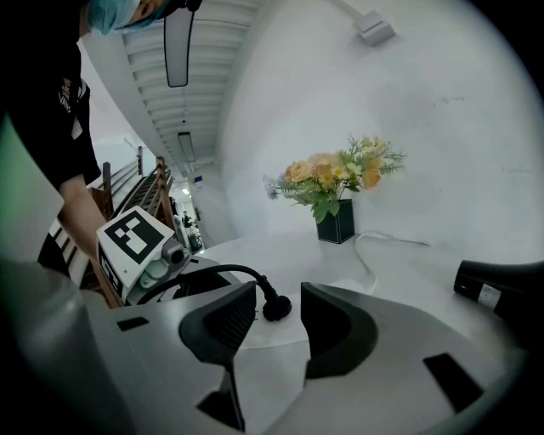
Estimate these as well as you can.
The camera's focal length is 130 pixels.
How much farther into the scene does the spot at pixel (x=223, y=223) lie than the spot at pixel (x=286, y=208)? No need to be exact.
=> The gap is 1.78 m.
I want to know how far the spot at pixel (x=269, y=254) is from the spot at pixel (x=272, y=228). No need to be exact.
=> Roughly 0.54 m.
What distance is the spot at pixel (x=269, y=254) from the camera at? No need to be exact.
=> The camera is 0.41 m from the spot at pixel (x=269, y=254).
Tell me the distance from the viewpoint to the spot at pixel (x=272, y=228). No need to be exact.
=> Depth: 0.95 m.
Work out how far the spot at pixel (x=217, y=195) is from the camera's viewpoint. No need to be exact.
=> I'd say 2.50 m.
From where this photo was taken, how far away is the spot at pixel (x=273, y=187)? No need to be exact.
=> Roughly 0.38 m.
